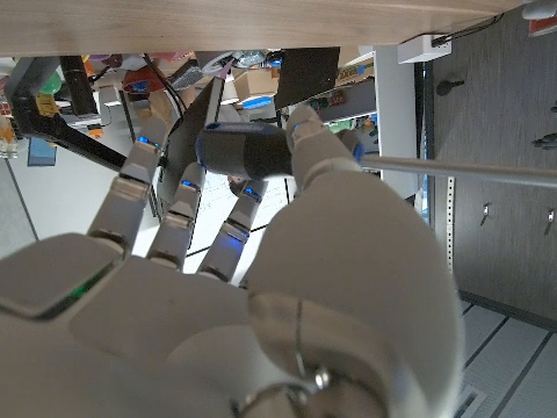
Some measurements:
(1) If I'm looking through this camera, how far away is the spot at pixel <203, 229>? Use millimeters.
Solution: 2040 mm
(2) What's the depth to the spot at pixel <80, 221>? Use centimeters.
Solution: 171.5 cm
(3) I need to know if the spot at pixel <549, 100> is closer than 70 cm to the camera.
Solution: No
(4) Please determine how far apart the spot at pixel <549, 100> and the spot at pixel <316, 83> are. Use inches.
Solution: 62.7 in
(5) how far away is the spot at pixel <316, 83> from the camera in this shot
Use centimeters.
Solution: 78.4 cm
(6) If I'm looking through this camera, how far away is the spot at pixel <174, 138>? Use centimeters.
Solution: 74.6 cm
